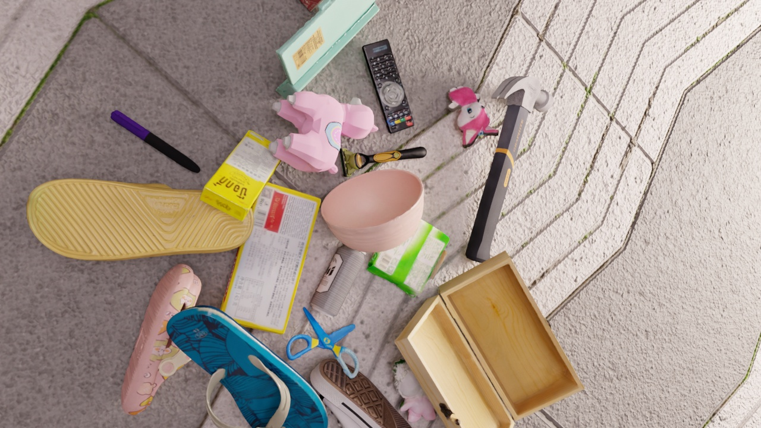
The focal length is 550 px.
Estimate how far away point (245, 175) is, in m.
0.715
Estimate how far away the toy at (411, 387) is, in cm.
84.1
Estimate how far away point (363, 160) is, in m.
0.838
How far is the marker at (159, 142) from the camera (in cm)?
74.0
